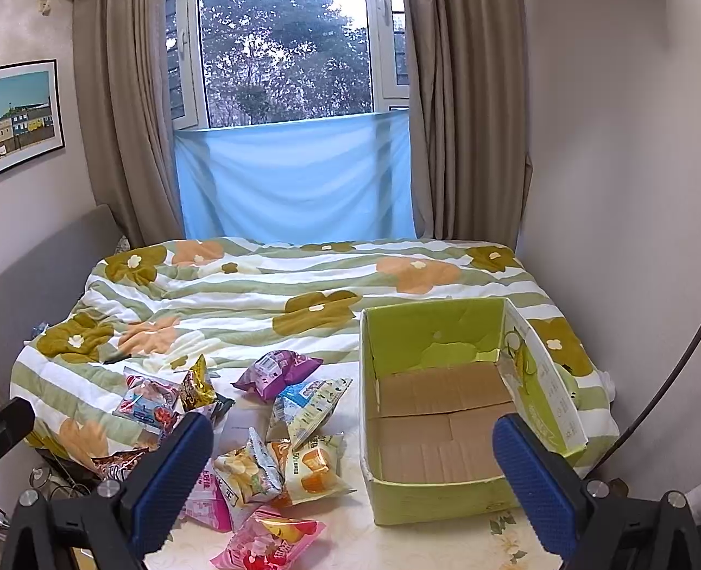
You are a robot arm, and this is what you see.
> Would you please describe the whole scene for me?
A pile of colorful packaged snacks sits on a pale surface beside an empty green cardboard box, with two dark blue gripper fingers in the foreground. Behind them is a bed with a striped, flower-patterned cover. At the back, brown curtains frame a window whose lower part is covered by a light blue cloth, and trees are visible outside.
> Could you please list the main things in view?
Snack bags, an open box, a bed, curtains, a window, a framed picture
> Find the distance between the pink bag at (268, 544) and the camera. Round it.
Around 26 cm
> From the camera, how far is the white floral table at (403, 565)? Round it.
Around 29 cm
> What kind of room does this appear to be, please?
It appears to be a bedroom, with a bed in front of a curtained window.
